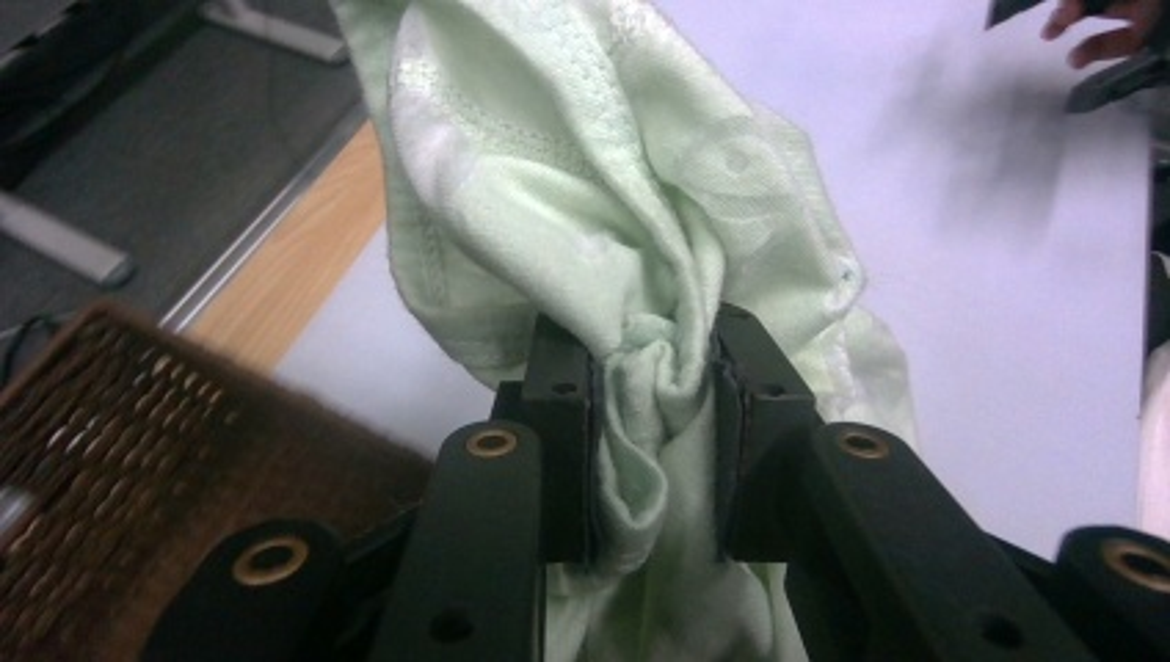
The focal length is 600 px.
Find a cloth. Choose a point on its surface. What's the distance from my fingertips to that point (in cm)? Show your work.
Where the fingertips would meet: pixel (636, 371), depth ~ 11.4 cm
Cloth: pixel (611, 199), depth ~ 10.1 cm
Forward = object depth - fingertip depth = 10.1 - 11.4 = -1.3 cm
Right of the fingertips ~ -0.5 cm
Down from the fingertips ~ -3.0 cm
Straight-line distance = sqrt(forward**2 + right**2 + down**2) = sqrt((-1.3)**2 + (-0.5)**2 + (-3.0)**2) = 3.3 cm
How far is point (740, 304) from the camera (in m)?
0.12
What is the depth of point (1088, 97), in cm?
34.9
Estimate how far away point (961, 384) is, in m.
0.36
